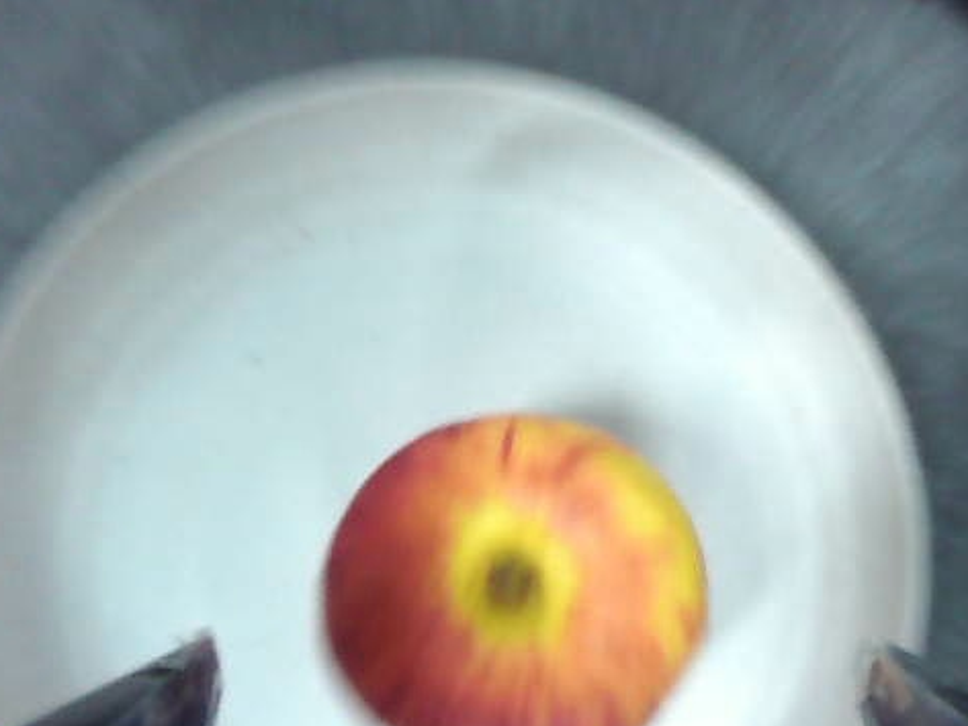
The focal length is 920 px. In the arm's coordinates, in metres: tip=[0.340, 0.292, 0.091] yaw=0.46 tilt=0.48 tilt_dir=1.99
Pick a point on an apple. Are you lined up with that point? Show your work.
Apple: at (512, 592)
Where the gripper would land: (540, 657)
Error right in the picture ≈ -0.004 m
Error up in the picture ≈ 0.011 m
Picture right, in the arm's axes = (cos(yaw), sin(yaw)) = (cos(0.46), sin(0.46)) = (0.896, 0.444)
Picture up, in the arm's axes = (-sin(yaw), cos(yaw)) = (-0.444, 0.896)
Move = error right · picture right + error up · picture up = -0.004 · (0.896, 0.444) + 0.011 · (-0.444, 0.896) = (-0.008, 0.008) m
New position = tip + move = (0.340, 0.292) + (-0.008, 0.008) = (0.332, 0.300) m
Length of the move = √((-0.008)² + 0.008²) = 0.011 m
Lined up (within 0.02 m)? 0.011 < 0.02, so yes
